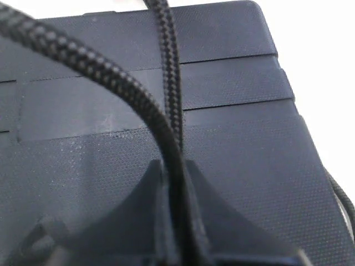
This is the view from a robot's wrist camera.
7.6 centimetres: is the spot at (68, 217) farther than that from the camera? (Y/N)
Y

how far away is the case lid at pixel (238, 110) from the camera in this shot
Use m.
Around 0.176 metres

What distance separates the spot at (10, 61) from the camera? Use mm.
Around 192 millimetres

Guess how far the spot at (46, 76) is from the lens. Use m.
Around 0.187 metres

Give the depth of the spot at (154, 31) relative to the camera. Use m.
Around 0.200 metres

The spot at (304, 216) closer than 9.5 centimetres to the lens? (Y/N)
N

